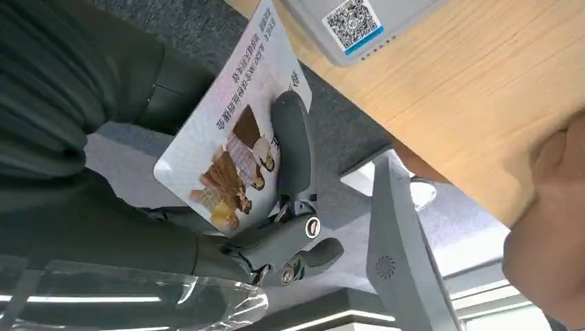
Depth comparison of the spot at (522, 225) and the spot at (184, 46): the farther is the spot at (184, 46).
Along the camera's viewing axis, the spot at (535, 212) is 376 mm out.
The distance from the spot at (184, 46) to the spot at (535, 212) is 924 mm.
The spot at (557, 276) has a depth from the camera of 393 mm.
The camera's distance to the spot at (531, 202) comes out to 374 mm.
